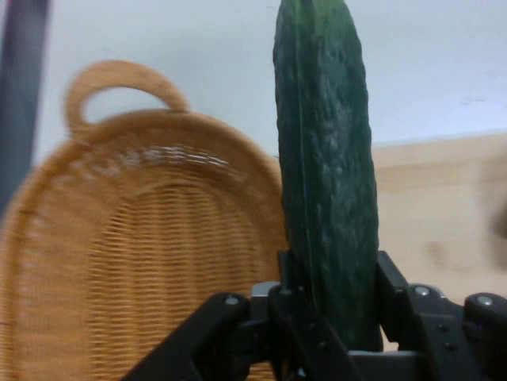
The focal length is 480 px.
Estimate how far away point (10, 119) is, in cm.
53.4
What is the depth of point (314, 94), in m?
0.149
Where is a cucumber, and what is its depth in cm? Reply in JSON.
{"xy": [325, 132], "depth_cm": 14.9}
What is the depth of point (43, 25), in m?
0.564
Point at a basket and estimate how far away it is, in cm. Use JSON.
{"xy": [150, 214], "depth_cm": 46.0}
